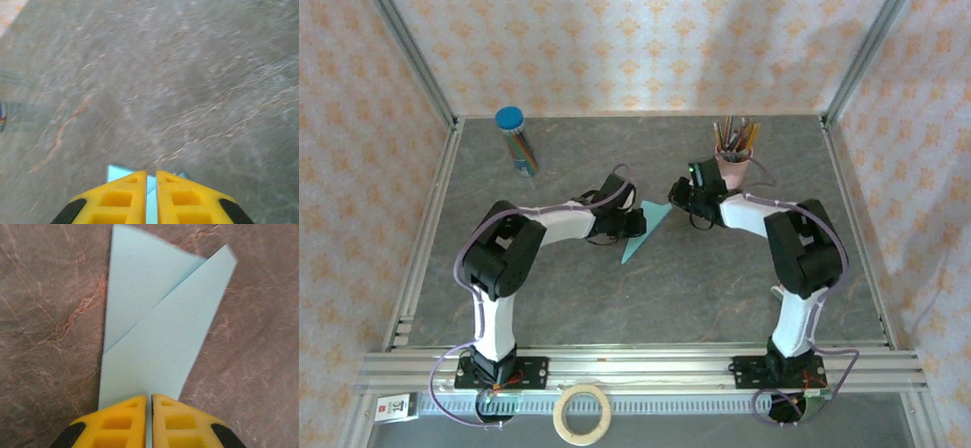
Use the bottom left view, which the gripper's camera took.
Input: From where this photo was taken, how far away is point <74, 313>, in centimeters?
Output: Its depth is about 8.3cm.
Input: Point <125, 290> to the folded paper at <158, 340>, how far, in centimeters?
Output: About 3.1cm apart.
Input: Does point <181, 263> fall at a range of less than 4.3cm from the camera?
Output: no
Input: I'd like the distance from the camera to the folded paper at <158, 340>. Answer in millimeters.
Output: Somewhere near 96mm.
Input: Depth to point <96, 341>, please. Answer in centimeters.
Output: Roughly 8.9cm from the viewpoint.
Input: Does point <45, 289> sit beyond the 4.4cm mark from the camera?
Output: yes
